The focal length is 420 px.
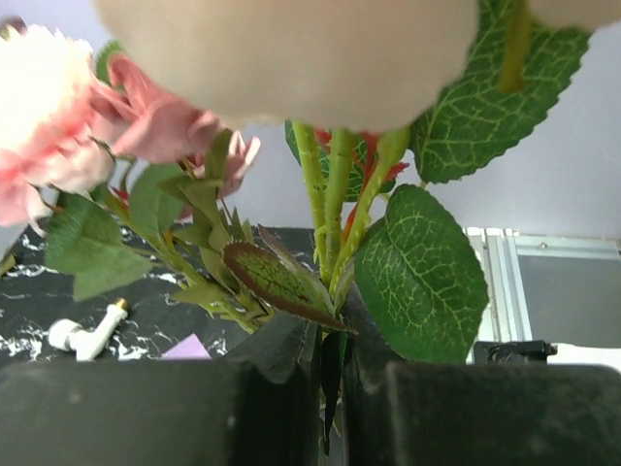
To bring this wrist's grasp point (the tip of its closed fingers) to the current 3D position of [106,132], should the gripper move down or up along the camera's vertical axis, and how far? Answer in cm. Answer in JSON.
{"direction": "up", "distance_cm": 5.8}

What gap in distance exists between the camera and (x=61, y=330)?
583 mm

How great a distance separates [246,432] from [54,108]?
149mm

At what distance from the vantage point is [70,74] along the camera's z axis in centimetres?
15.8

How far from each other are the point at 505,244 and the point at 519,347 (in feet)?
0.935

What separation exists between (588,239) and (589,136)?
0.200m

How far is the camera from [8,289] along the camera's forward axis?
26.64 inches

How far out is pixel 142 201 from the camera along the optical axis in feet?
0.652

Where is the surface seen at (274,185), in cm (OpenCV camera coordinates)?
(-5.3, -7.1, 63.9)

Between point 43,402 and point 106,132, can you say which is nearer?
point 43,402

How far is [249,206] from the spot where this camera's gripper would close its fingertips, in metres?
0.543

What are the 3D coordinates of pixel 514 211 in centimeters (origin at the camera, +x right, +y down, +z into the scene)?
(30.7, -3.3, 60.9)

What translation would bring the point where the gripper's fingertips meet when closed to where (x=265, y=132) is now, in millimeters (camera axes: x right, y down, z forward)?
(-65, -150, 403)

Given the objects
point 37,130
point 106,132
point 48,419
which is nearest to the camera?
point 48,419

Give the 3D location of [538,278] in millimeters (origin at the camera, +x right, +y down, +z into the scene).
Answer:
(333, 66, 589)

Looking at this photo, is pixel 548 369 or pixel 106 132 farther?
pixel 106 132

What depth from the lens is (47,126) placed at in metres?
0.146

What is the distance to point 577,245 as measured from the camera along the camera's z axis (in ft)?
2.011

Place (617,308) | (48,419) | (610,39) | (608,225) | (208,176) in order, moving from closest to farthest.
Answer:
(48,419) → (208,176) → (610,39) → (617,308) → (608,225)

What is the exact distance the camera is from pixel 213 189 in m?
0.197

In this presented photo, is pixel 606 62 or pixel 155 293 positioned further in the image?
pixel 155 293

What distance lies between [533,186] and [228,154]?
1.667 feet

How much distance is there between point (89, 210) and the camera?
18.1cm

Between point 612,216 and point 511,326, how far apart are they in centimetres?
23.0

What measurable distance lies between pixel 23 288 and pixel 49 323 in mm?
92

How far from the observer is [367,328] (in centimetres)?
9.5

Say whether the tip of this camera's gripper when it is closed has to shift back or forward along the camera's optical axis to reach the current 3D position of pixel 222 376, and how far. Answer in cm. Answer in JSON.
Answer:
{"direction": "back", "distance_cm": 11.5}
